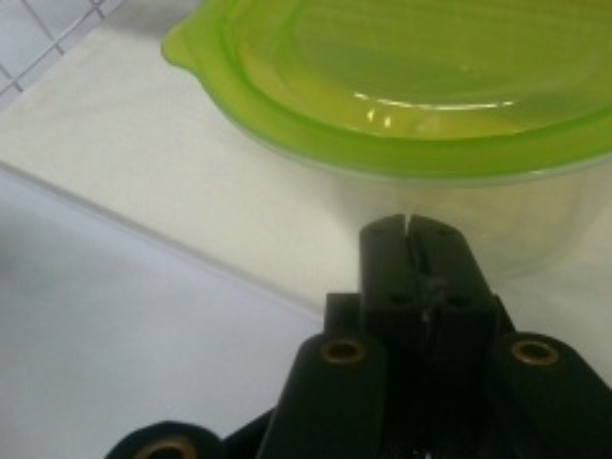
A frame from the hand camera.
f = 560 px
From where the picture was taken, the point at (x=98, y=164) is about 199 mm away.
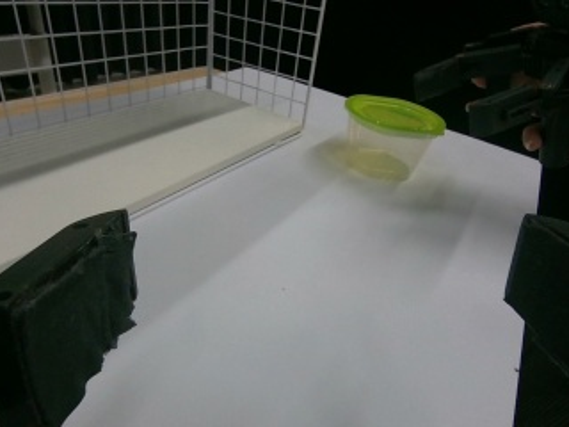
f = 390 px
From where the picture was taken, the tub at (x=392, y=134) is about 368 mm away.
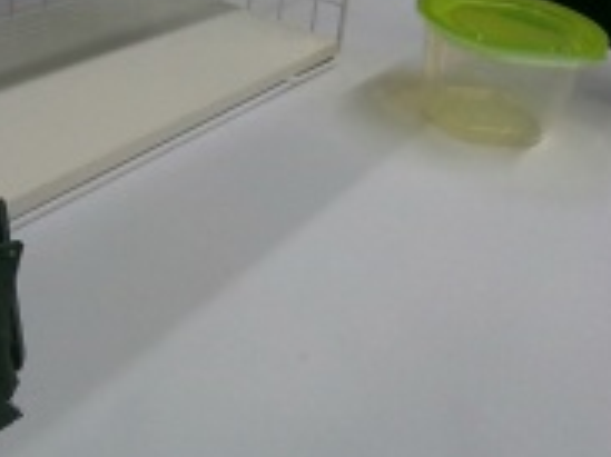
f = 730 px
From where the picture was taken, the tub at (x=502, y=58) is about 359 mm away.
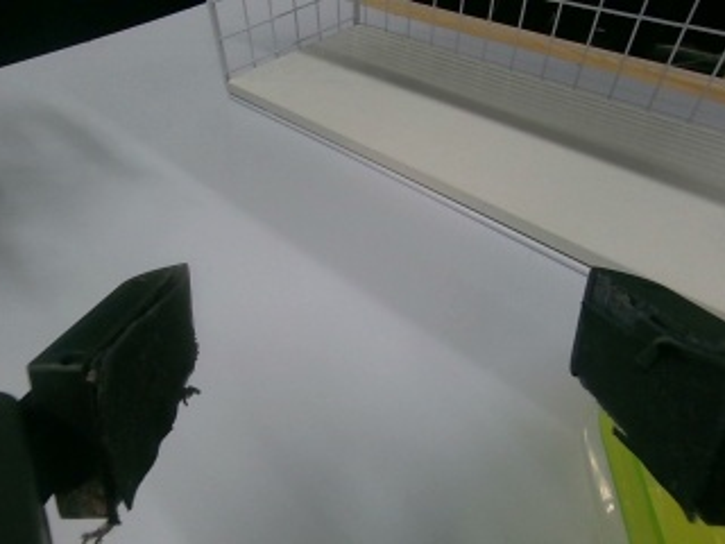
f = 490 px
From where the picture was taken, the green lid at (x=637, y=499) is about 163 mm away.
